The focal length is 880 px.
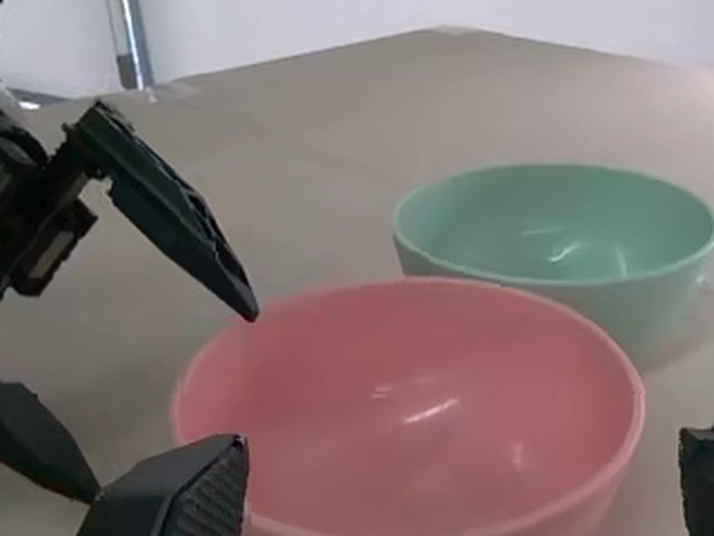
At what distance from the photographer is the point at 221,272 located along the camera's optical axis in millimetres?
259

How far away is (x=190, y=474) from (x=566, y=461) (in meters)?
0.21

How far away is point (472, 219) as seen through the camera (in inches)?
15.87

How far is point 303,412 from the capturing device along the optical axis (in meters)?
0.29

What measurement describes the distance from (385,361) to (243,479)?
8.29 inches

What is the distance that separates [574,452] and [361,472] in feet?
0.23

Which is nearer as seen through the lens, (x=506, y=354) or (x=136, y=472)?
(x=136, y=472)

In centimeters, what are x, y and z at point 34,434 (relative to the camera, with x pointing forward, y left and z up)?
(26.5, 9.7, -5.1)

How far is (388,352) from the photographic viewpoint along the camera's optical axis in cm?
30.9

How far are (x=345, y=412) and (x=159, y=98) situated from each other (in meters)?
0.56

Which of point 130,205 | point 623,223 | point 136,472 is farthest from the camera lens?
point 623,223

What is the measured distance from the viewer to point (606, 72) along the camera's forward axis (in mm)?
813

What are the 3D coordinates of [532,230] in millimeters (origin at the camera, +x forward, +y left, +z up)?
(416, -83, 17)

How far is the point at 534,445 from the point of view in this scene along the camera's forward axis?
28.8 cm

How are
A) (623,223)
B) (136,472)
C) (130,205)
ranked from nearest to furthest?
1. (136,472)
2. (130,205)
3. (623,223)

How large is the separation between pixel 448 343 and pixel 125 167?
0.12m

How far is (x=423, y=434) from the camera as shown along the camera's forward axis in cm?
30.1

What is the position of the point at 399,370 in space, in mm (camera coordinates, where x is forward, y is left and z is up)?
(310, -15, -37)

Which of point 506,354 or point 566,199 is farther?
point 566,199

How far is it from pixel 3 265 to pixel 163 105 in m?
0.51

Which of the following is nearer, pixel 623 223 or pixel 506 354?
pixel 506 354

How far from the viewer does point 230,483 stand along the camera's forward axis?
0.310ft

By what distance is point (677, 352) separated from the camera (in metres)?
0.35
